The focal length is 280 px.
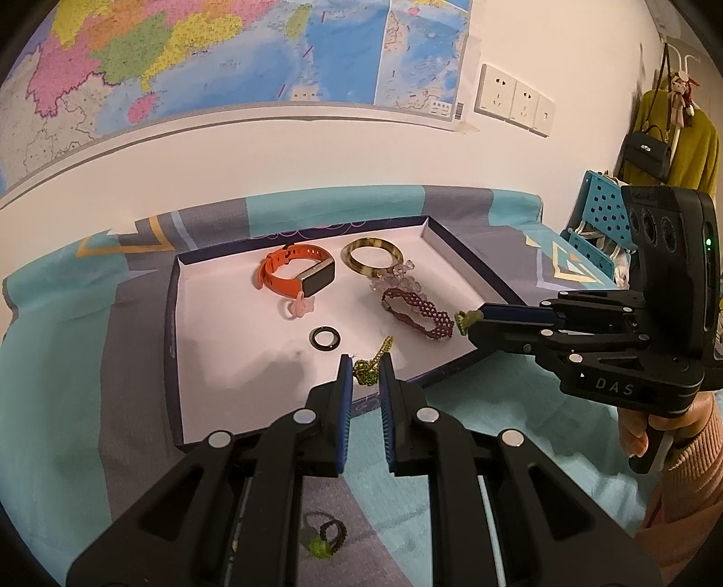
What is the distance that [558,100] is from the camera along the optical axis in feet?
1.259

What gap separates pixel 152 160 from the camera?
21.6 cm

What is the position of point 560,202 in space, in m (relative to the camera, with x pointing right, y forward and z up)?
(0.575, 0.634, 0.258)

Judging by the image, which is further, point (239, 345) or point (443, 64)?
point (443, 64)

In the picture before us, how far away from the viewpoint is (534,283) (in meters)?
0.317

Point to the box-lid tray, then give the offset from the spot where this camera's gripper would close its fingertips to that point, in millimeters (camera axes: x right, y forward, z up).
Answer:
(217, 325), offset (-121, 76, 6)

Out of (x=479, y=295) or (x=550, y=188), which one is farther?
(x=550, y=188)

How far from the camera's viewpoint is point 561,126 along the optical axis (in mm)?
438

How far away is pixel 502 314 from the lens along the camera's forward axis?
6.32 inches

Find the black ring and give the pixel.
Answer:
[324,337]

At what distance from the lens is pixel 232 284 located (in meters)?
0.244

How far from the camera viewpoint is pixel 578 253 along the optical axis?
42.0 cm

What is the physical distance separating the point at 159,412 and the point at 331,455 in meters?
0.158

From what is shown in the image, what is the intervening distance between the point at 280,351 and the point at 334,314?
0.190 ft

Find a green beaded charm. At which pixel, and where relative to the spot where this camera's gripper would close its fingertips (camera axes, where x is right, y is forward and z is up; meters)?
[363, 373], offset (0.001, -0.005, -0.004)

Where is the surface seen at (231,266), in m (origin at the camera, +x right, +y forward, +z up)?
(-0.132, 0.255, 0.025)

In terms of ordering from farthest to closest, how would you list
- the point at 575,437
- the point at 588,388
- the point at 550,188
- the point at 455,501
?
the point at 550,188 → the point at 575,437 → the point at 588,388 → the point at 455,501

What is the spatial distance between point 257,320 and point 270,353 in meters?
0.035

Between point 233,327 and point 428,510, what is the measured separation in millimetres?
197

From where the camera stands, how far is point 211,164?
0.257 m
